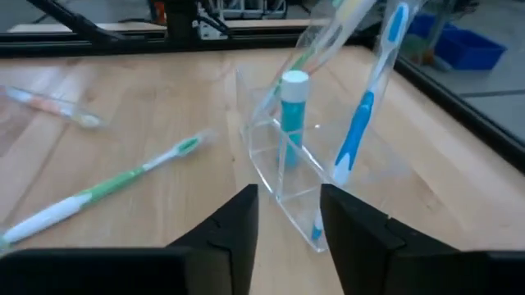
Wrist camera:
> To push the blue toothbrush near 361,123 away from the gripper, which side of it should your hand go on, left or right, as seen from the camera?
left
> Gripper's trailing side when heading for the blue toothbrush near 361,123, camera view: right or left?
left
